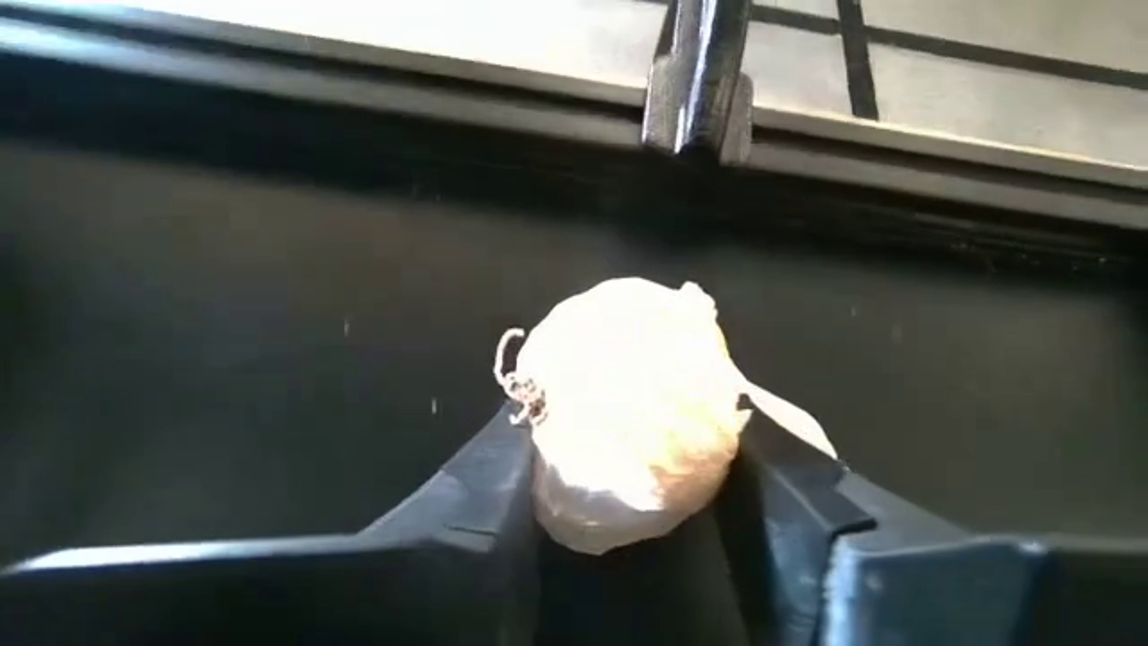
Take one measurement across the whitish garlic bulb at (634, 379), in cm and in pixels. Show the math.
Physical span ≈ 4.1 cm
Opposite edges: (591, 289), (698, 511)
Span in pixels = sqrt((698 - 591)^2 + (511 - 289)^2) = 246 px
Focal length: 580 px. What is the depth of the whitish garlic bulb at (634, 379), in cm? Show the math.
Depth = focal length * physical span / span in pixels = 580 * 4.1 / 246 = 9.7 cm
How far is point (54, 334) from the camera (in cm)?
11.5
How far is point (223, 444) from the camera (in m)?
0.111
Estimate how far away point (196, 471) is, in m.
0.109
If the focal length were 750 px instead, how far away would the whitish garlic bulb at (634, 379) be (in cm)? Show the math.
Depth = focal length * physical span / span in pixels = 750 * 4.1 / 246 = 12.5 cm
